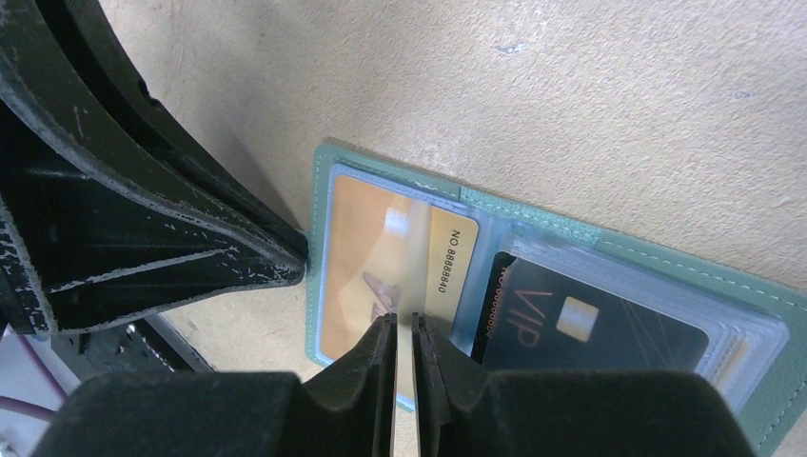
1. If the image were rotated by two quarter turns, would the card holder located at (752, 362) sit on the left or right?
left
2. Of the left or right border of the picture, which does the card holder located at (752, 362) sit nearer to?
right
